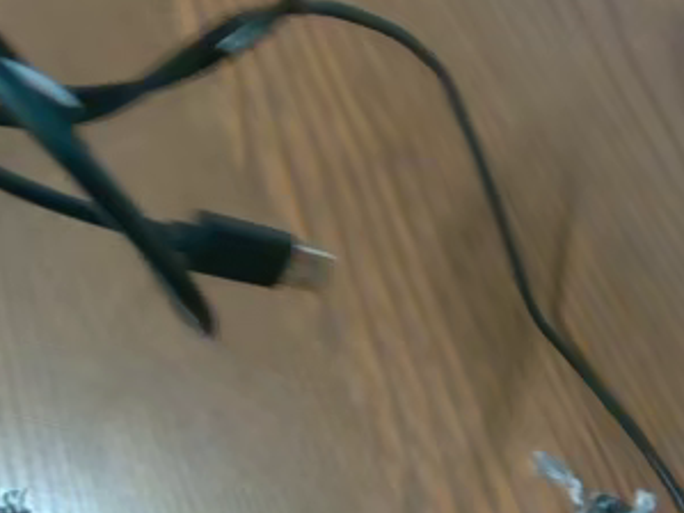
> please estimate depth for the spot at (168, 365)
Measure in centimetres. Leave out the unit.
33.5
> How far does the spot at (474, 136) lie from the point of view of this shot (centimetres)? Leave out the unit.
38.8
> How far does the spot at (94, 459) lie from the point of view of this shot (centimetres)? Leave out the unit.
31.6
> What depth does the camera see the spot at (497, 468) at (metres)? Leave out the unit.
0.321
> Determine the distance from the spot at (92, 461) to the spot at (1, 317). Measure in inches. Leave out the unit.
3.4
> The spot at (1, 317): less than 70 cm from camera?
yep
